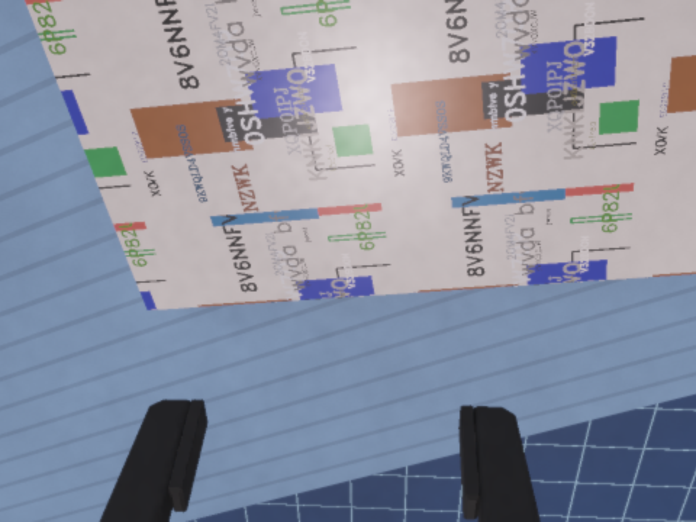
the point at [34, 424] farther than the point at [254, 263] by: 9 centimeters.
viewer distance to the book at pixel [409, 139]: 22 centimeters.
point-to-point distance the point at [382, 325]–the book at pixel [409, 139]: 9 centimeters.
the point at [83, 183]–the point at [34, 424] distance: 12 centimeters.
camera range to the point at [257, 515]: 37 centimeters.
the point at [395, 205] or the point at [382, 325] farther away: The point at [382, 325].
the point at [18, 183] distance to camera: 27 centimeters.
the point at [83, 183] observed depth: 27 centimeters.
